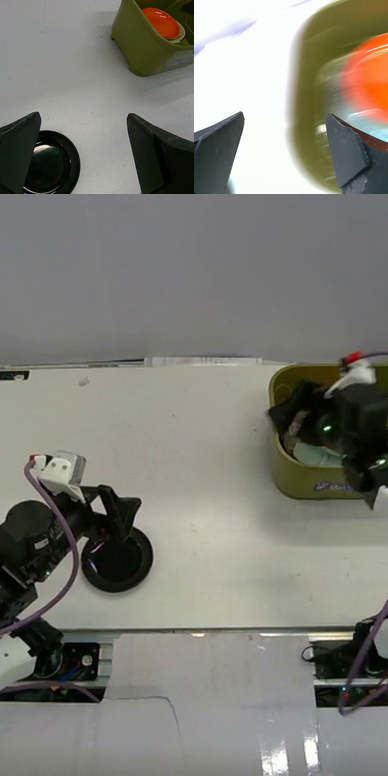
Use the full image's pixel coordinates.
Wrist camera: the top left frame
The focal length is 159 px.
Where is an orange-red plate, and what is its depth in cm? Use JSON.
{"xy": [160, 22], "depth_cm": 55.5}
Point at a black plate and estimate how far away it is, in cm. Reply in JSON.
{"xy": [49, 165], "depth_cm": 33.7}
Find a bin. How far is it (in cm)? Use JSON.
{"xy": [152, 48], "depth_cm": 42.4}
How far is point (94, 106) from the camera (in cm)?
44.0
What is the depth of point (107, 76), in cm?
49.9
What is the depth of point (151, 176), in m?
0.09
